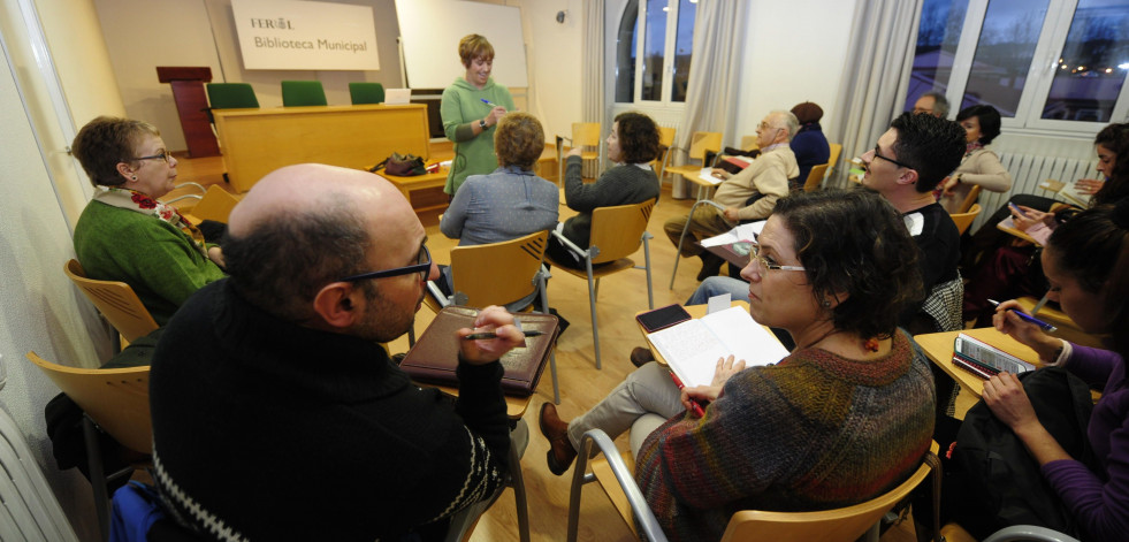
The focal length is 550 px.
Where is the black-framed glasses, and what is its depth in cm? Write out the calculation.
Pixel: (399, 271)
Opposite edges: (342, 281), (430, 261)
Apparent span = √((430 - 342)² + (281 - 261)²) = 90 px
Actual span ≈ 12.2 cm
Distance from the camera = focal length × actual span / apparent span = 550 × 12.2 / 90 = 74.6 cm
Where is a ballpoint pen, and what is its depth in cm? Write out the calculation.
Pixel: (496, 335)
Opposite edges: (463, 337), (543, 333)
Apparent span = √((543 - 463)² + (337 - 333)²) = 80 px
Actual span ≈ 12.5 cm
Distance from the camera = focal length × actual span / apparent span = 550 × 12.5 / 80 = 85.9 cm
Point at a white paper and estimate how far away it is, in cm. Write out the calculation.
Pixel: (715, 344)
Opposite edges: (655, 348), (776, 338)
Apparent span = √((776 - 655)² + (348 - 338)²) = 121 px
Actual span ≈ 26.0 cm
Distance from the camera = focal length × actual span / apparent span = 550 × 26.0 / 121 = 118.2 cm
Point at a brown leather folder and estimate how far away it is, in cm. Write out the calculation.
Pixel: (447, 350)
Opposite edges: (407, 352), (551, 350)
Apparent span = √((551 - 407)² + (352 - 350)²) = 144 px
Actual span ≈ 28.6 cm
Distance from the camera = focal length × actual span / apparent span = 550 × 28.6 / 144 = 109.2 cm
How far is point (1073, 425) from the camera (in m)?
0.970
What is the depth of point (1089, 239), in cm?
93.2
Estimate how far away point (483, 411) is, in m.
0.848
